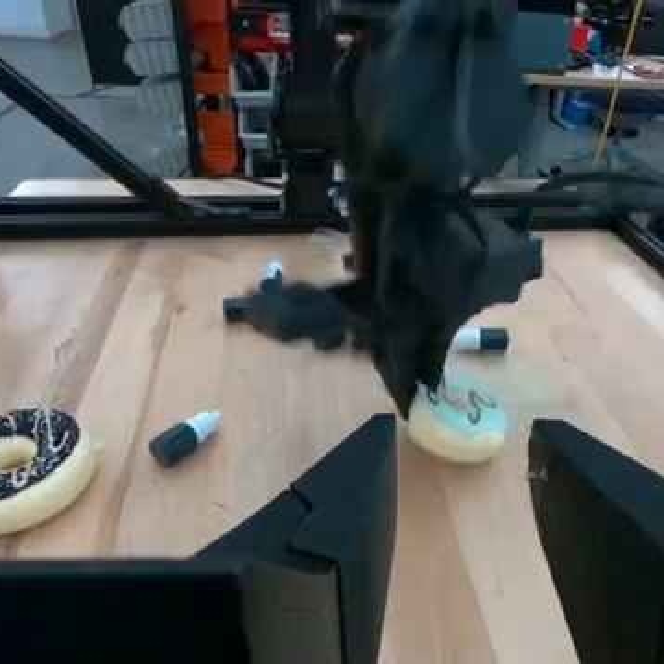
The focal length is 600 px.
Compute the lateral displacement of the donut located at (8,473) from the center of the fingertips.
Estimate: 225 millimetres left.
remaining TCP advance to the donut located at (8,473)?
177 millimetres ahead.
